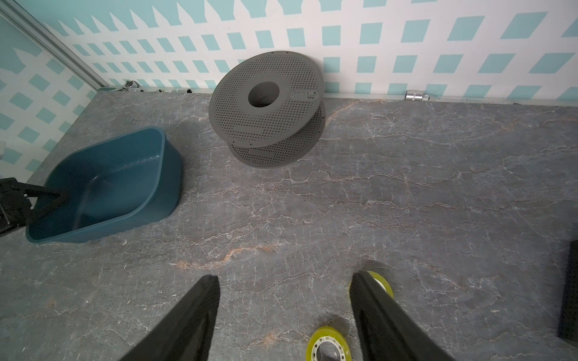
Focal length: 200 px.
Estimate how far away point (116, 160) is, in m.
0.42
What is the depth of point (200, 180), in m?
0.37
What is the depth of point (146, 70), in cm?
53.8
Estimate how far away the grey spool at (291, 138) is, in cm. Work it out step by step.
Real size ≈ 16.3 cm
Opposite edges: (241, 161), (325, 123)
Size in the image = √((325 − 241)² + (161 − 123)²) = 92 px
Distance = focal length × real size / size in the image = 200 × 16.3 / 92 = 35.4 cm
